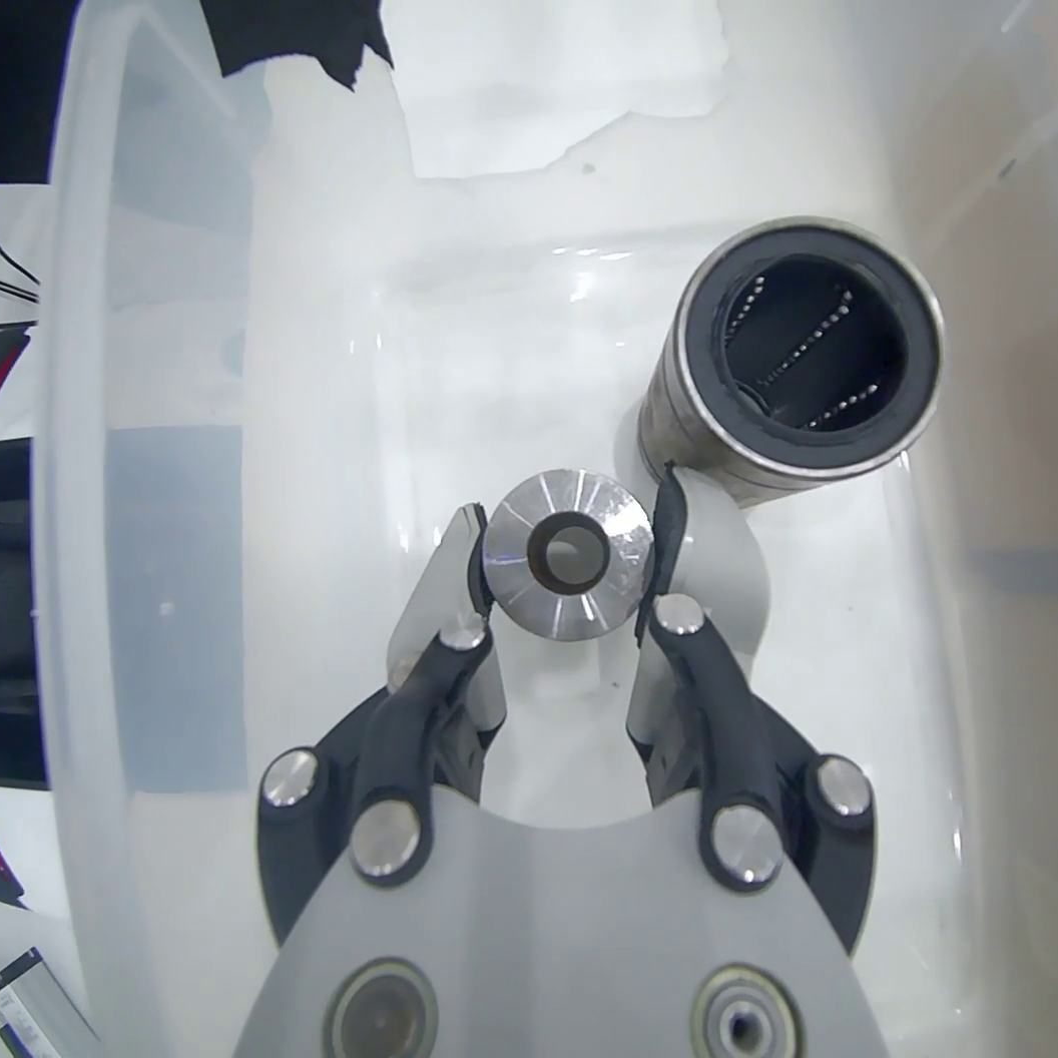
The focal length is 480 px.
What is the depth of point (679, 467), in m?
0.113
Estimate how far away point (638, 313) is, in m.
0.162
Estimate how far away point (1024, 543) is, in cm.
11.7
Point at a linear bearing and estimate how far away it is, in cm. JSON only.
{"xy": [794, 361], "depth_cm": 12.0}
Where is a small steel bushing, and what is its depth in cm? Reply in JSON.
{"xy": [612, 522], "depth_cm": 10.6}
